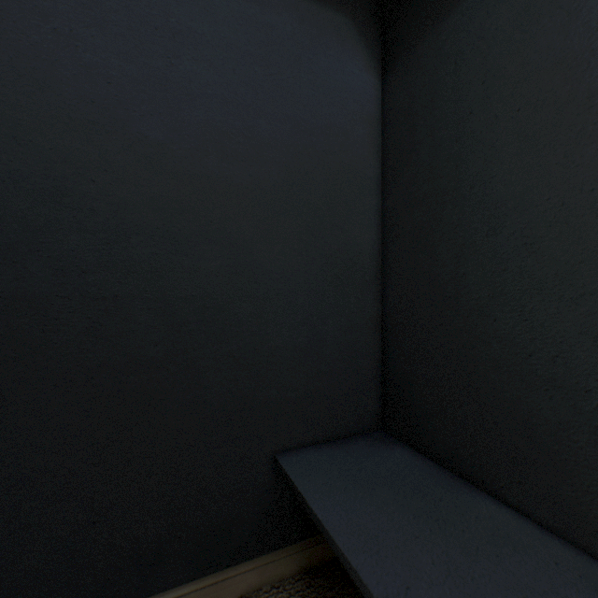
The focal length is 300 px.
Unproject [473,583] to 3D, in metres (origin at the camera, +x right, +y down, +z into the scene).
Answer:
(0.23, 0.38, 0.40)

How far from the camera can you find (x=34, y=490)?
1.79 ft

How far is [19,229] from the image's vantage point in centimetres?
54

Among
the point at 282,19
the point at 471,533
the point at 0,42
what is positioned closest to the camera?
the point at 471,533

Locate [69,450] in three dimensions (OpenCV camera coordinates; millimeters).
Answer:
(-436, 289, 568)

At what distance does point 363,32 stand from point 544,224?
0.76 metres

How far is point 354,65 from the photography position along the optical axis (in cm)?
83

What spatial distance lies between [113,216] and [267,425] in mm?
574

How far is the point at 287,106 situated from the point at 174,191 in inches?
14.3

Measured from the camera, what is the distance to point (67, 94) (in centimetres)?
57

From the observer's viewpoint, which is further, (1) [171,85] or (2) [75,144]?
(1) [171,85]

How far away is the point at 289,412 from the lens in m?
0.75

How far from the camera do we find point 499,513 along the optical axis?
534 millimetres

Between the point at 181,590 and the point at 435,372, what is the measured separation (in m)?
0.74

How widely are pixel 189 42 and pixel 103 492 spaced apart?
0.96 metres

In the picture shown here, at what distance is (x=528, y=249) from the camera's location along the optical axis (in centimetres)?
52

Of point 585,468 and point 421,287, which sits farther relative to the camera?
point 421,287

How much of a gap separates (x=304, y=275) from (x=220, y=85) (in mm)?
476

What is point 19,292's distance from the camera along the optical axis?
0.54 metres

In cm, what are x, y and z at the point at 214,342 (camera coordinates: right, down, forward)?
(-19, 10, 68)

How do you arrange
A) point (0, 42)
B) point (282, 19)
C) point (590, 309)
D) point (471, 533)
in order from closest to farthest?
point (590, 309)
point (471, 533)
point (0, 42)
point (282, 19)

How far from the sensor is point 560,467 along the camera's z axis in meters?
0.48
